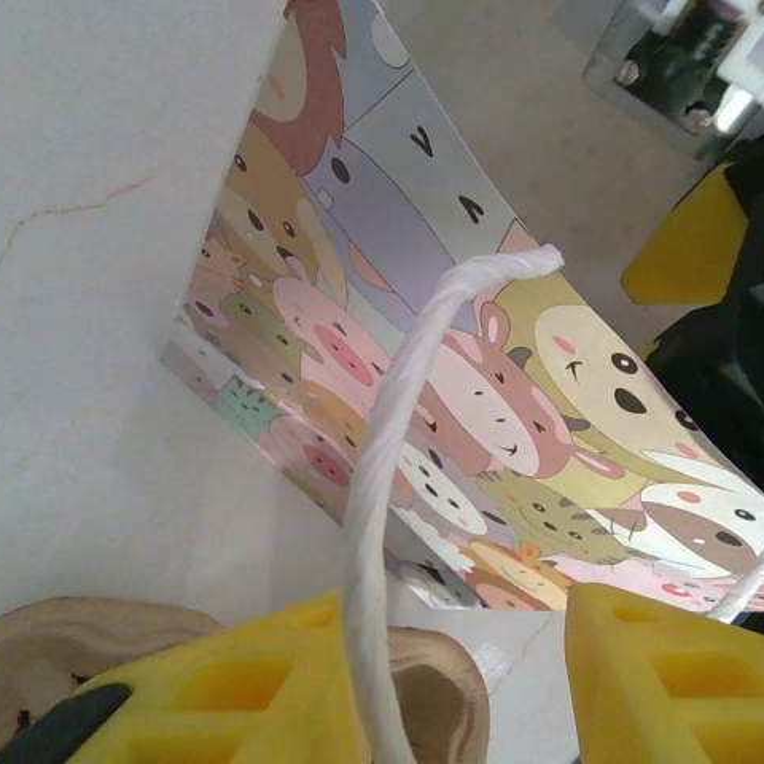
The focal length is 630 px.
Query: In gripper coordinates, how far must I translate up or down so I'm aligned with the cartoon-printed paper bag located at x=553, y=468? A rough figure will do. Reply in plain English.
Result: The gripper's vertical error to the cartoon-printed paper bag located at x=553, y=468, expressed in its own frame, is 3 cm down.
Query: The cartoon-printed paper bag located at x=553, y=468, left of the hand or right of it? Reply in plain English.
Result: Relative to my fingers, the cartoon-printed paper bag is on my right.
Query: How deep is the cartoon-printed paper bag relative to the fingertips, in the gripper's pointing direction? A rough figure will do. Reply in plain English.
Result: Moving straight along its axis, the tool tip reaches the level of the cartoon-printed paper bag after 8 cm.
